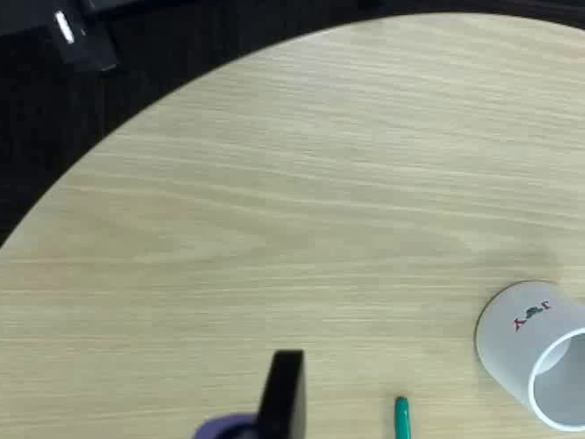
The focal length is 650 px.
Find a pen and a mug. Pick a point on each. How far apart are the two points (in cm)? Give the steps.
Pen: pixel (404, 437), depth ≈ 58.3 cm
Mug: pixel (565, 379), depth ≈ 56.7 cm
Gap in the image plane ≈ 14.9 cm
Depth gap = 58.3 - 56.7 = 1.6 cm
Total distance = √(gap in the image plane² + depth gap²) = √(14.9² + 1.6²) = 15.0 cm
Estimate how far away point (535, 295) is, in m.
0.547
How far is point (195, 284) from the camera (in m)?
0.522
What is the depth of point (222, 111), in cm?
48.7
